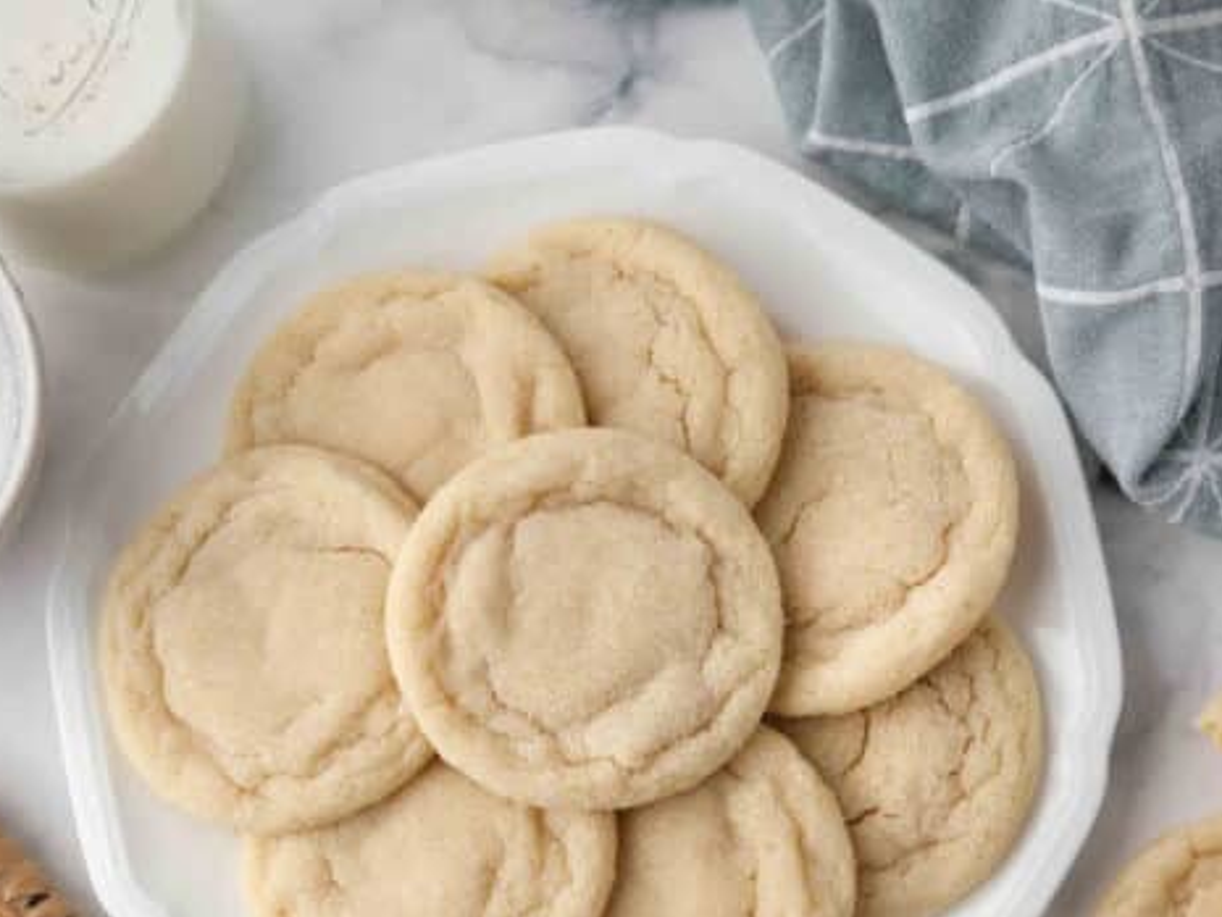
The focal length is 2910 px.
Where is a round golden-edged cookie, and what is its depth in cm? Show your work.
Location: (587, 624)
Opposite edges: (387, 597), (776, 645)
Span in pixels = √((776 − 387)² + (645 − 597)²) = 392 px
Actual span ≈ 9.5 cm
Distance from the camera = focal length × actual span ÷ span in pixels = 2910 × 9.5 ÷ 392 = 70.5 cm
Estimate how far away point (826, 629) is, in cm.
71.6
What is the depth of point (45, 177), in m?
0.712
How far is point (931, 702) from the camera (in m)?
0.720
